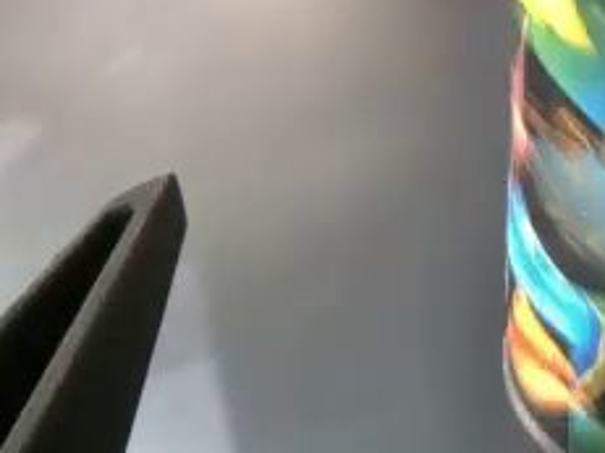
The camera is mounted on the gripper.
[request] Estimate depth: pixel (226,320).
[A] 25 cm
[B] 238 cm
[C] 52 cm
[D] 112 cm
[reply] A
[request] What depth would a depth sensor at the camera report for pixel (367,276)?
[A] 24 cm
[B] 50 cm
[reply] A
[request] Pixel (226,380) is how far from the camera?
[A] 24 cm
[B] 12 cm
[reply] A
